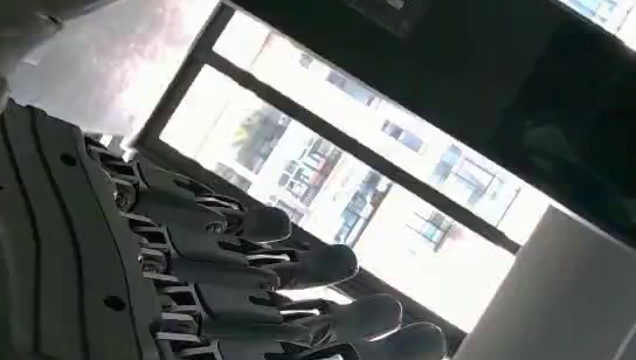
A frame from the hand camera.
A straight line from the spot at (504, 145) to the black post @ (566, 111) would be 6.4 cm long.
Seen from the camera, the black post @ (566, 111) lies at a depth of 44.6 cm.
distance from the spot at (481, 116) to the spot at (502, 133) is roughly 2.5 cm
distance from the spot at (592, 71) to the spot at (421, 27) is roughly 16.0 cm
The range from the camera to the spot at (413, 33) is 44.9 cm.
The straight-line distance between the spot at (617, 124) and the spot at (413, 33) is 20.3 cm.
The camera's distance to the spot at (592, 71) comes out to 44.1 cm.
